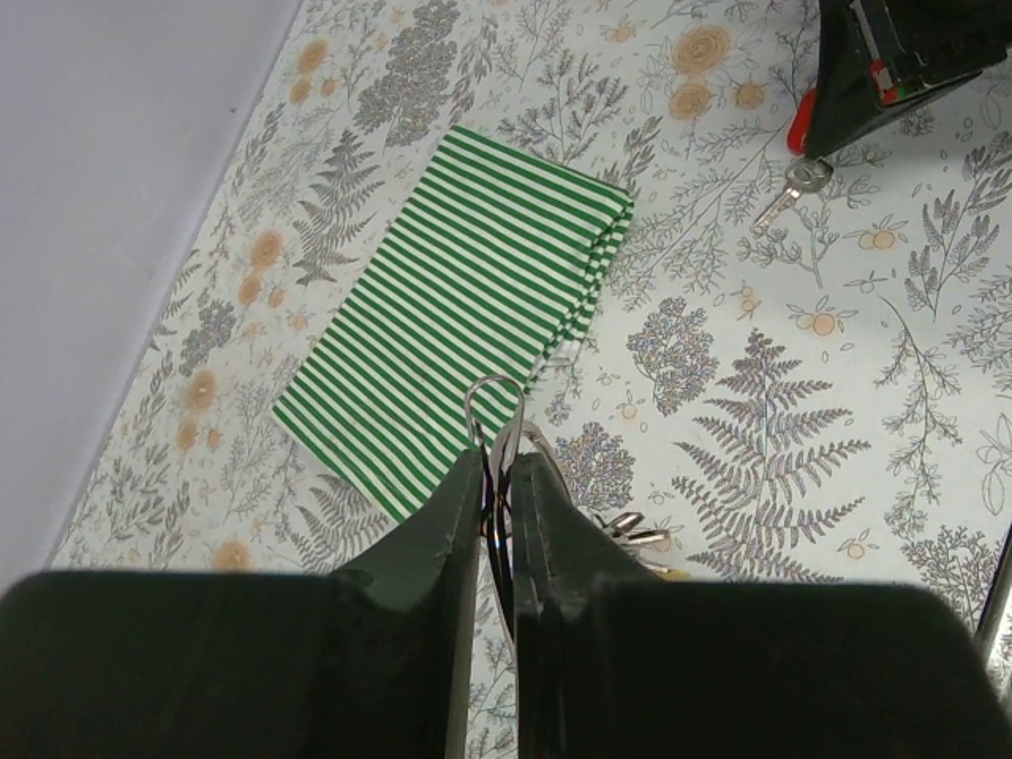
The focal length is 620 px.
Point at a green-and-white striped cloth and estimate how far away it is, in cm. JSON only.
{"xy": [490, 264], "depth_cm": 44.7}
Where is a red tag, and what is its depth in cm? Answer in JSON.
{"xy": [799, 130], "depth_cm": 38.0}
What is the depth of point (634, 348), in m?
0.40
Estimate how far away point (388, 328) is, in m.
0.47
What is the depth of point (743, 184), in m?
0.39
